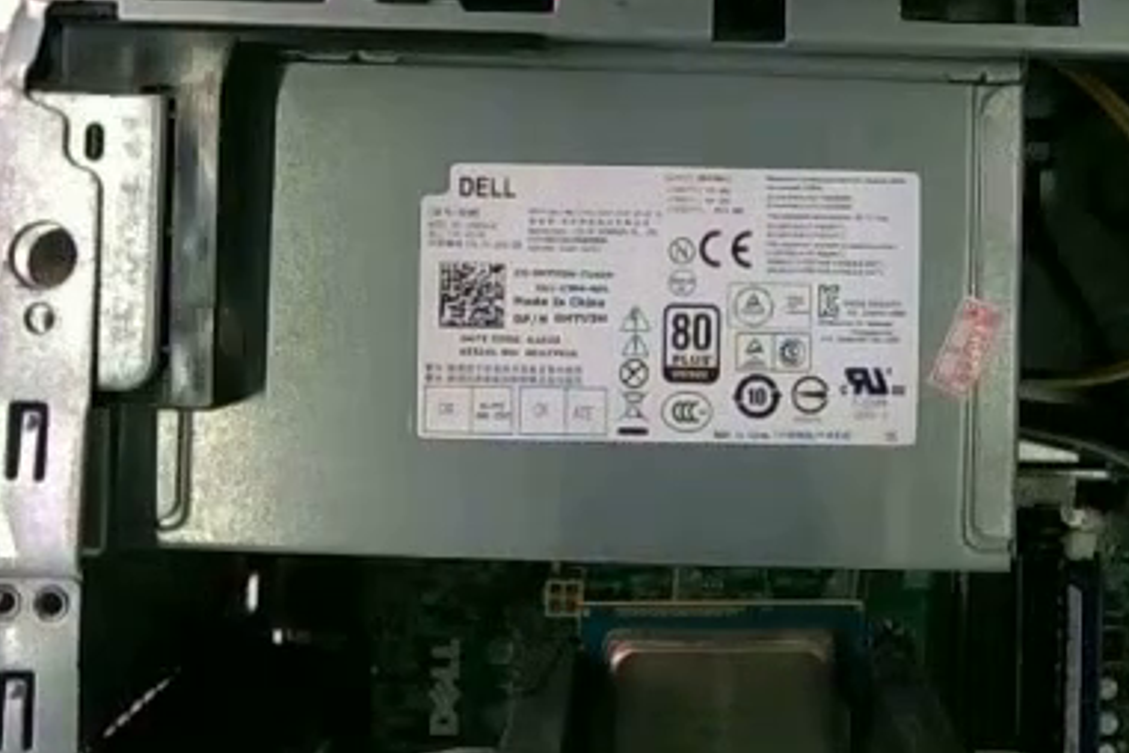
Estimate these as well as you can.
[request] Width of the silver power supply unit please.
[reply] roughly 7.7 cm
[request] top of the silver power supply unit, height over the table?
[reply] roughly 15.6 cm
